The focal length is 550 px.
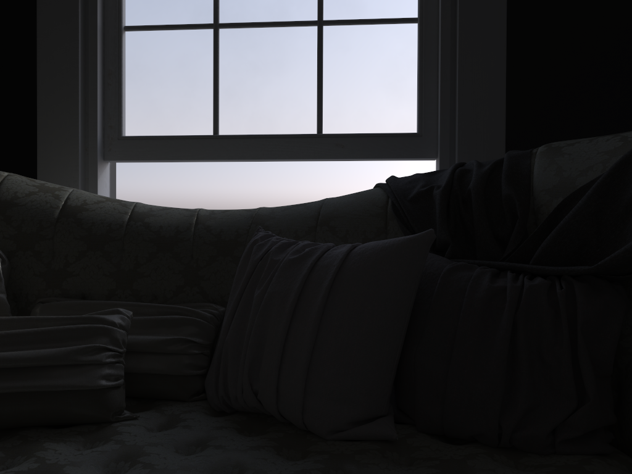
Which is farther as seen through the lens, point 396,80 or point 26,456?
point 396,80

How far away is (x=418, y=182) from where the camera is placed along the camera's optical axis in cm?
160

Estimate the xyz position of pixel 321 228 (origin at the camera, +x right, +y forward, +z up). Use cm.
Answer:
(2, 159, 6)

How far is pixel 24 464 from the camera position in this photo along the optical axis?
3.23 feet

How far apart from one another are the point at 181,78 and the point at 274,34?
1.39ft

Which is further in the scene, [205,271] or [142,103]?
[142,103]

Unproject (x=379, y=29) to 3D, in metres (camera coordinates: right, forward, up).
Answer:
(0.25, 2.19, 0.88)

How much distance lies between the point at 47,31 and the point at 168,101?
538 millimetres

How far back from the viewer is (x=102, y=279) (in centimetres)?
158

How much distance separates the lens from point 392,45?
219 cm

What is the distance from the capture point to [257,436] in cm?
120

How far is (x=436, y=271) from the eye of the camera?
50.3 inches

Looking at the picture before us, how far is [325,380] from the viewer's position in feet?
3.69

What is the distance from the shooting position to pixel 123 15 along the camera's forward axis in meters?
2.26

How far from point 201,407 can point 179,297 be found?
36cm

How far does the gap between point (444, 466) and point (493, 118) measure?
1.45m

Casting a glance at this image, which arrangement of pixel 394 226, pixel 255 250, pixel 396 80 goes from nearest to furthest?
pixel 255 250 < pixel 394 226 < pixel 396 80

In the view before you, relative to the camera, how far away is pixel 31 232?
5.31 feet

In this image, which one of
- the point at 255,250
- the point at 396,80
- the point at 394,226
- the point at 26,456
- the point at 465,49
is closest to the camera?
the point at 26,456

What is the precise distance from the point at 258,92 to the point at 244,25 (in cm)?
28

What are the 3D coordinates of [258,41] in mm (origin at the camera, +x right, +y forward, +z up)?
(-235, 2233, 842)

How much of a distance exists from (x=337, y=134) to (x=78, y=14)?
114cm

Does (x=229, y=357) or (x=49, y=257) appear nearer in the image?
(x=229, y=357)
